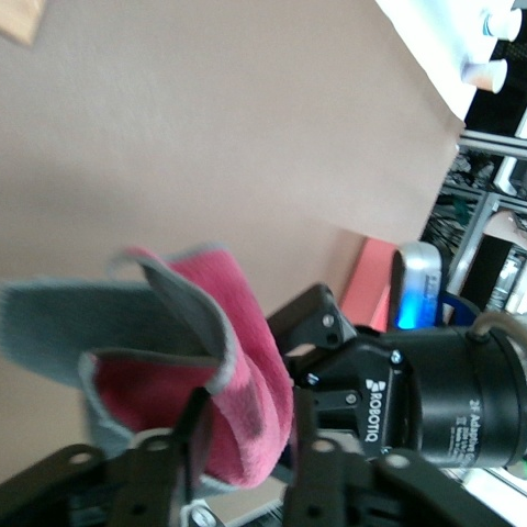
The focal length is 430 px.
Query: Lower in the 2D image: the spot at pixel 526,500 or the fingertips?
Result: the spot at pixel 526,500
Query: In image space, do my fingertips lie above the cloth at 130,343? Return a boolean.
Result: false
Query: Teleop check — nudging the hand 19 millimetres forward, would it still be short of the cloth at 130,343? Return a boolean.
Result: false
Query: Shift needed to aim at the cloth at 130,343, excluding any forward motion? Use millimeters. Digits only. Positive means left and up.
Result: 49, 32
